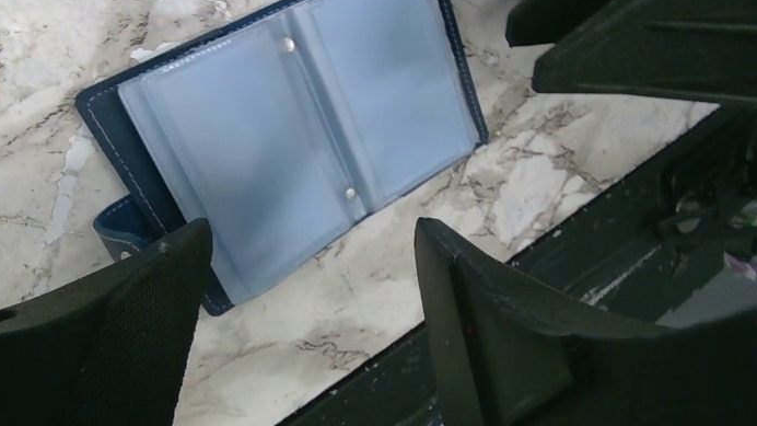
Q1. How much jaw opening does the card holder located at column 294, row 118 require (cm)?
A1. About 9.9 centimetres.

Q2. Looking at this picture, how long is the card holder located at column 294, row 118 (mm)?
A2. About 174 millimetres.

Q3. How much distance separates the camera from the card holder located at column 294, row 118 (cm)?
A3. About 19.3 centimetres.

